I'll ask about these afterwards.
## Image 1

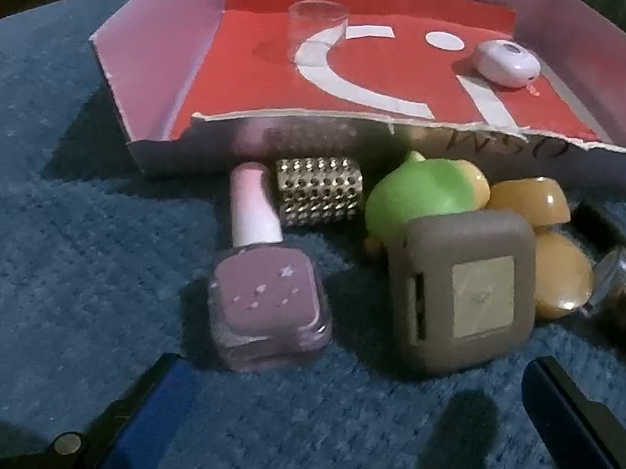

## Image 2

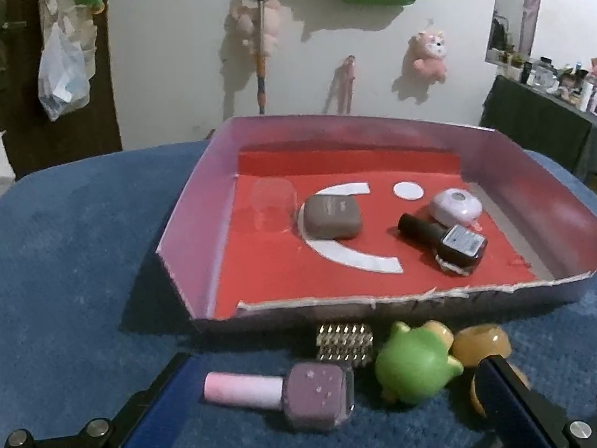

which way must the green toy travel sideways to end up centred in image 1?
left
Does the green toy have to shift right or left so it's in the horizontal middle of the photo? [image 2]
left
